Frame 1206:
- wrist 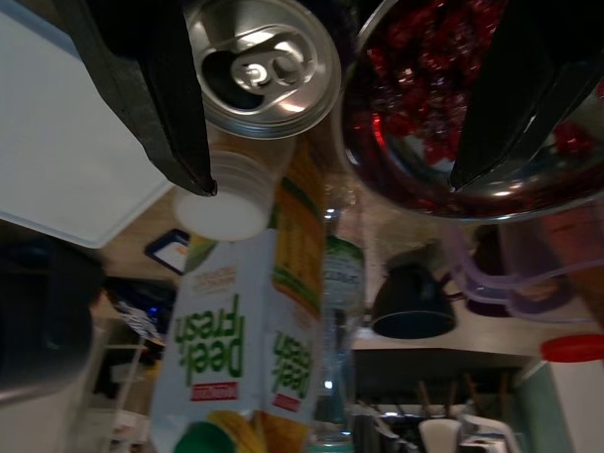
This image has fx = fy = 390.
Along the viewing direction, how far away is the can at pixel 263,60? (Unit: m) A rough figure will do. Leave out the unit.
0.14

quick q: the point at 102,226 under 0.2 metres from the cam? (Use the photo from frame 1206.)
No.

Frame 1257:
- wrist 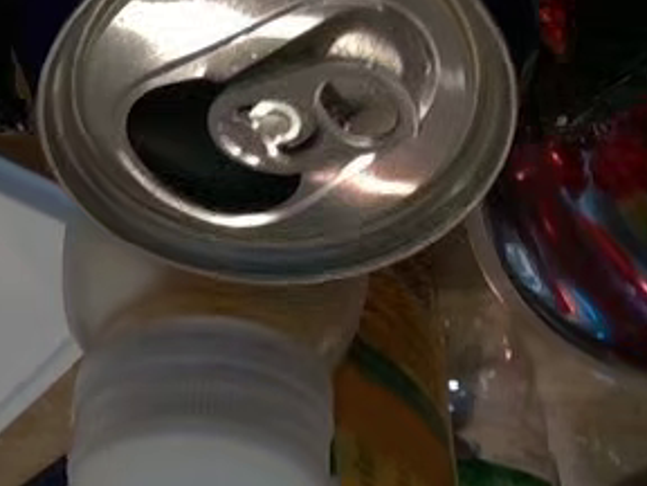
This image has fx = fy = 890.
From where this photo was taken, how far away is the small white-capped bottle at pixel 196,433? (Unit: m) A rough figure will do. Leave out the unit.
0.13

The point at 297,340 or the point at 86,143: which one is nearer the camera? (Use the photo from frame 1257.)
point at 86,143

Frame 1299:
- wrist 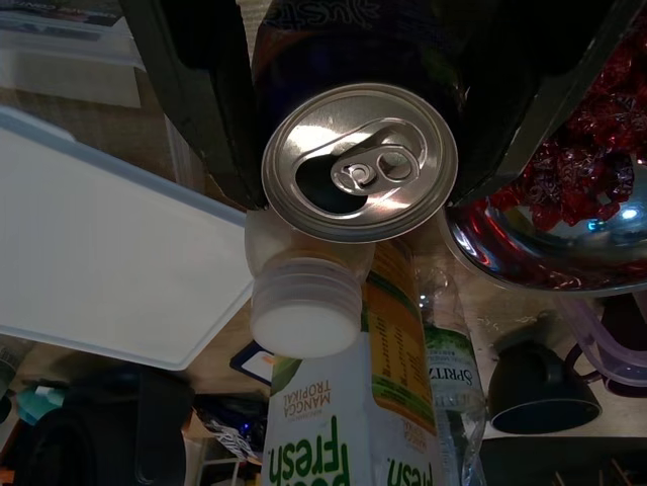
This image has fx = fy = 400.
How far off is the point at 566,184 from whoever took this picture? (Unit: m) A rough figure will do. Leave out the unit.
0.19

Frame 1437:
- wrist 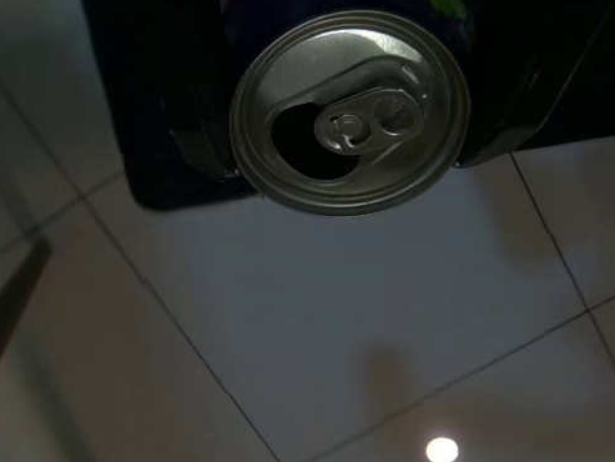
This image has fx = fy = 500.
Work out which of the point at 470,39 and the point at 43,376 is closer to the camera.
point at 470,39

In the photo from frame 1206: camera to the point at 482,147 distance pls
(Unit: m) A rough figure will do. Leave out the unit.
0.09

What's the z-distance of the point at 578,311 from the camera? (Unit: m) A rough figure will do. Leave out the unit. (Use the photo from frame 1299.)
0.25

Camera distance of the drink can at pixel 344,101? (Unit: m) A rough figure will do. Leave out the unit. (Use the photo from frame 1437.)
0.08

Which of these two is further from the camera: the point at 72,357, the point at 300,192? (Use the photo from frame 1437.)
point at 72,357

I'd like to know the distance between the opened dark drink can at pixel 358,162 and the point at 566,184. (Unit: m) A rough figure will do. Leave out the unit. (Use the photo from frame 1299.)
0.16

